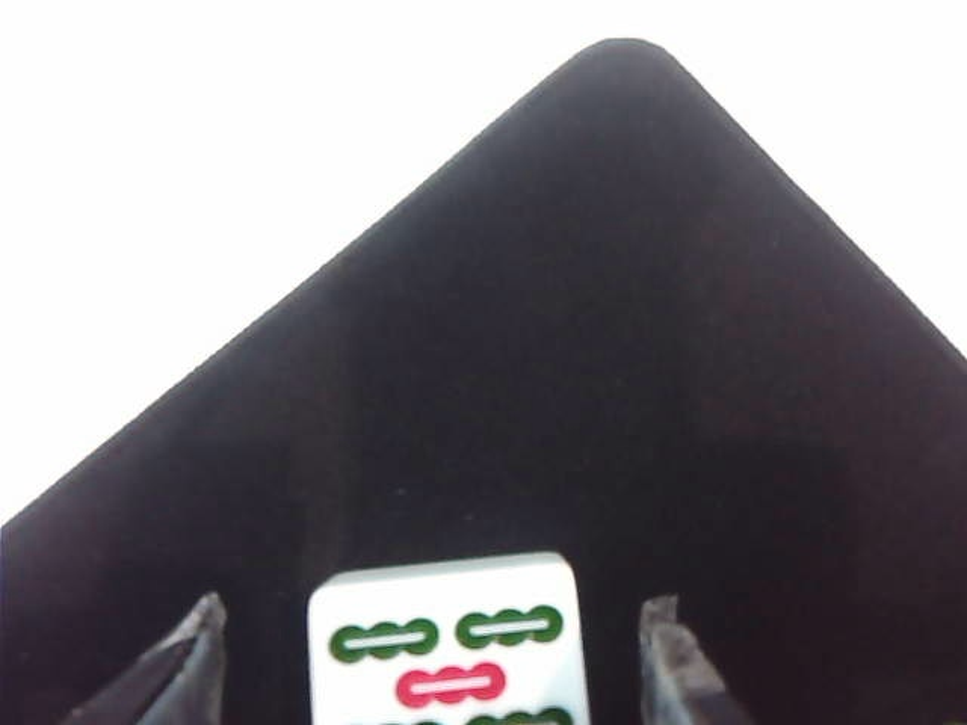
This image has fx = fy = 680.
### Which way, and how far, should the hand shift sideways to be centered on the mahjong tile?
5 mm right

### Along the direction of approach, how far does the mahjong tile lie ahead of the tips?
about 11 mm

